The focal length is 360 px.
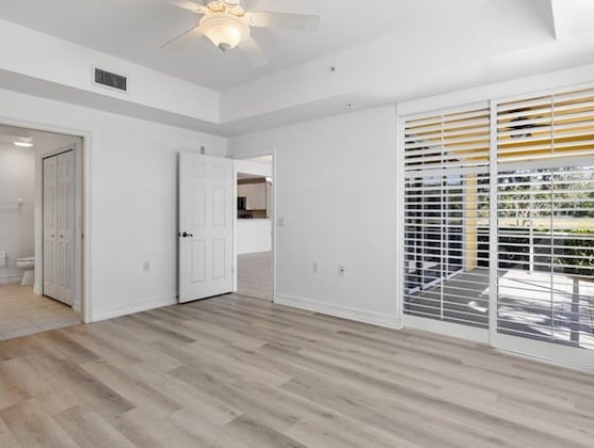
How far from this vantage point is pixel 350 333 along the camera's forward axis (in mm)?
3826

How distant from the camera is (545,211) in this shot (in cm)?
304

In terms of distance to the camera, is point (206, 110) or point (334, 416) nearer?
point (334, 416)

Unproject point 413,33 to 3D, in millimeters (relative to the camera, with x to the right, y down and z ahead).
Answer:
(1045, -1711, 3129)

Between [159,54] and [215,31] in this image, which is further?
[159,54]

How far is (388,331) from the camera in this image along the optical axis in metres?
3.88

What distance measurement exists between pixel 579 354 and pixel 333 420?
7.24 ft

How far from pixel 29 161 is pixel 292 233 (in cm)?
560

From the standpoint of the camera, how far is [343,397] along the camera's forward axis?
2.51m

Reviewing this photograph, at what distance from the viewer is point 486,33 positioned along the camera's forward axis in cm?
274

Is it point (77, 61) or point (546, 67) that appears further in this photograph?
point (77, 61)

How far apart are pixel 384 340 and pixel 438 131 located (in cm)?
222

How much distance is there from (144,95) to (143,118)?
2.10 ft

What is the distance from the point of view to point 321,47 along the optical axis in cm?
350

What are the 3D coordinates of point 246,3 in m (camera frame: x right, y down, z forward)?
(-0.39, -1.73, 2.75)

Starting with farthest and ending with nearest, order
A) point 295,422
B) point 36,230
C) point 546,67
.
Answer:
point 36,230 > point 546,67 > point 295,422

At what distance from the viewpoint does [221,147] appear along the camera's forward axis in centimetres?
578

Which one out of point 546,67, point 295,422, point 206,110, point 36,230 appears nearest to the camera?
point 295,422

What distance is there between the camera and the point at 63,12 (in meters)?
2.96

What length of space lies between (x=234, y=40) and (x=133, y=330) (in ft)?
10.4

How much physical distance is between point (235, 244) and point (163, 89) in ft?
8.40

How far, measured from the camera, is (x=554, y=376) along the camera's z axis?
2.78 metres

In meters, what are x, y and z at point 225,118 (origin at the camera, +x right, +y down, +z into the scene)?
(-0.97, -1.44, 4.86)
